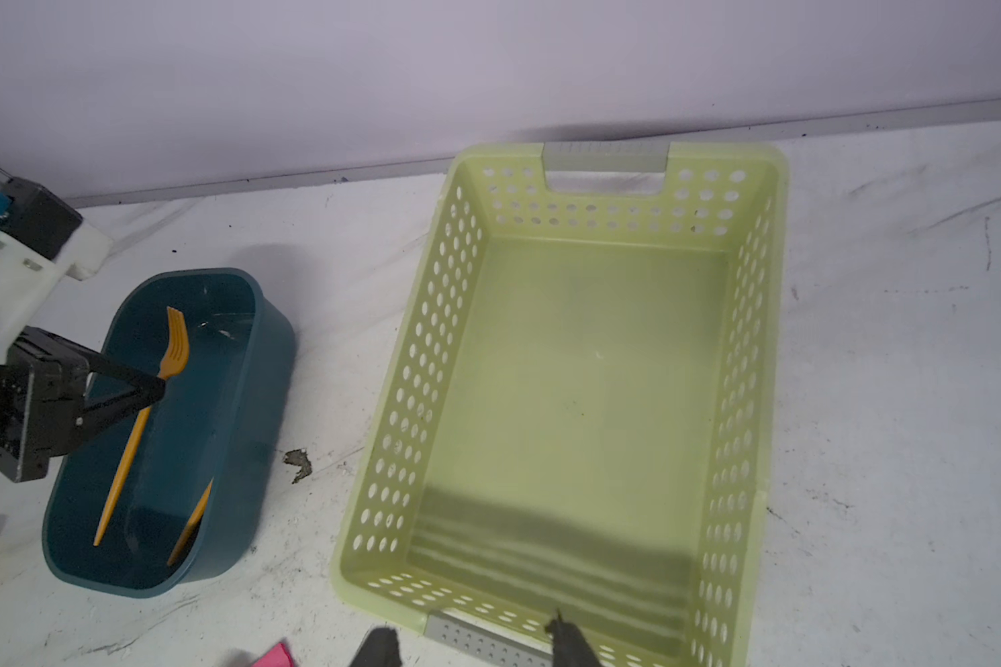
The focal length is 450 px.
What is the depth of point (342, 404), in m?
0.39
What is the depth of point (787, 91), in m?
0.35
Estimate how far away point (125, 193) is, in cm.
59.6
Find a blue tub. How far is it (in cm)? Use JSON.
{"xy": [177, 462], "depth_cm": 41.8}
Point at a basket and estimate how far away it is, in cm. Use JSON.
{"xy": [566, 468], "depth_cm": 31.8}
